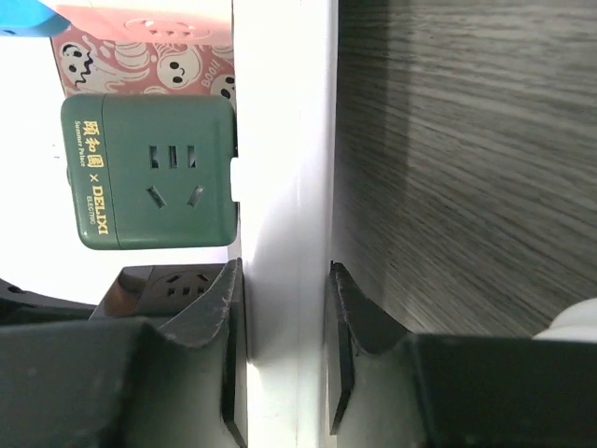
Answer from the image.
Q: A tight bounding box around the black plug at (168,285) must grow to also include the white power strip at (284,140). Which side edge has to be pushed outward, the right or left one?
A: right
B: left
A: A
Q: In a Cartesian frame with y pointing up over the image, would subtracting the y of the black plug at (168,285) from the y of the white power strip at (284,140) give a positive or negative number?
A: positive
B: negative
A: A
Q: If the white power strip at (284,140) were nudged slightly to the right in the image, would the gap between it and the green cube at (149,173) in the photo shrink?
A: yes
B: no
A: B
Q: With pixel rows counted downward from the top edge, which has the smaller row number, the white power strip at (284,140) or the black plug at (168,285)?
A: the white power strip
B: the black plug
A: A
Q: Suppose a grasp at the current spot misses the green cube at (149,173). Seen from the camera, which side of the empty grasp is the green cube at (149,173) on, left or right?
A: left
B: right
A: A
